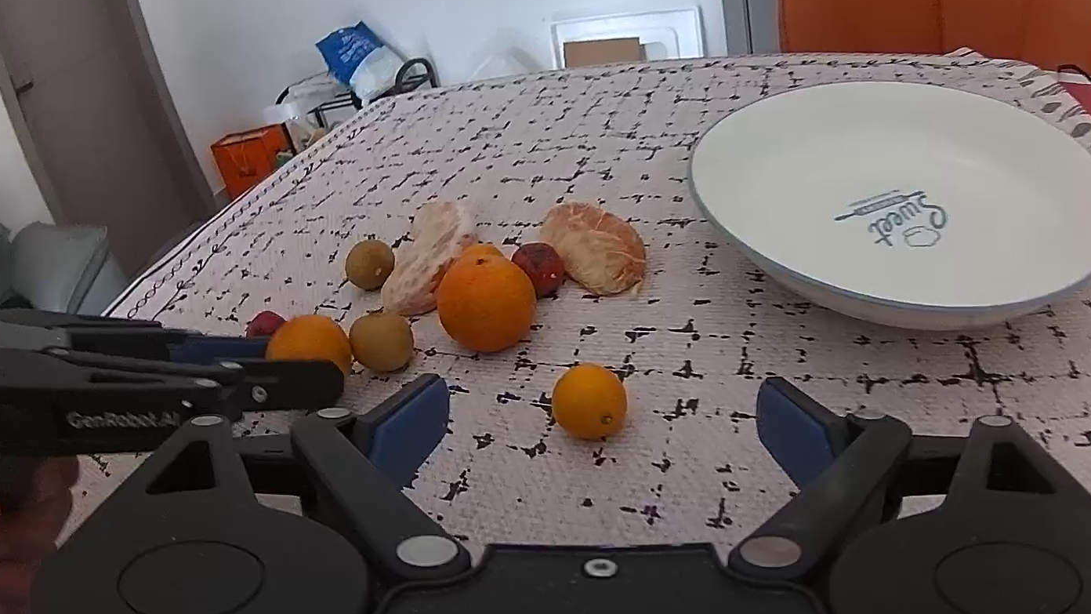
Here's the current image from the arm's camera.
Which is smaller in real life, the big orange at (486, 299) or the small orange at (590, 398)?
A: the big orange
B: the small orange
B
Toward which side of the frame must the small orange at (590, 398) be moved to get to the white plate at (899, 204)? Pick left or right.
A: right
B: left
A
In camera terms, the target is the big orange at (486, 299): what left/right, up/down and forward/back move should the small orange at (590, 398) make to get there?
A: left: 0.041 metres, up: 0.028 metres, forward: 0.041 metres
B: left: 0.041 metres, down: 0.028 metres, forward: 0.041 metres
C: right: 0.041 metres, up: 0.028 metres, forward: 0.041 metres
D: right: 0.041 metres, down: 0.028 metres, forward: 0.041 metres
A
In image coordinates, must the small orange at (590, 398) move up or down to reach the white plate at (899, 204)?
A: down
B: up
B
